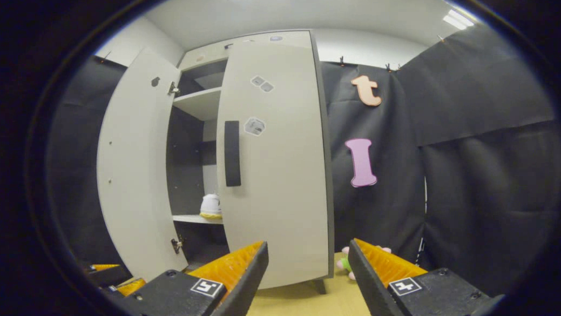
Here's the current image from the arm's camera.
Along the camera's viewing axis, the spot at pixel (x=407, y=203) is 81 centimetres out.
In camera coordinates, the spot at pixel (x=201, y=272) has a depth of 8 centimetres.
Between the spot at pixel (x=410, y=161) and the spot at pixel (x=159, y=172), the nearer to the camera turns out to be the spot at pixel (x=159, y=172).
The distance from the camera to the spot at pixel (x=317, y=236) comes out to 40 centimetres.
Straight-line distance, the spot at pixel (x=159, y=172) to the spot at pixel (x=410, y=161): 125 centimetres.
The distance of the spot at pixel (x=317, y=236) from the spot at pixel (x=407, y=203) is about 81 centimetres.
